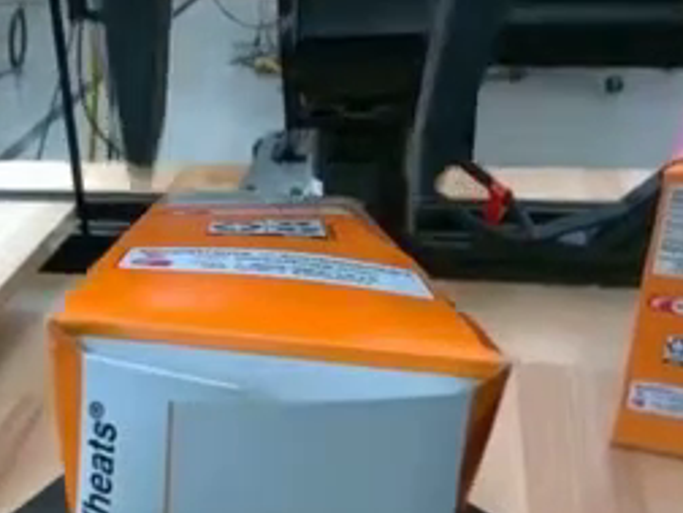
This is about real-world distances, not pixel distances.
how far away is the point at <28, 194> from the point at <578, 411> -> 0.384 m.
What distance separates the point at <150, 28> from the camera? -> 0.161 m.
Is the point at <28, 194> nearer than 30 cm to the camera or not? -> Nope.
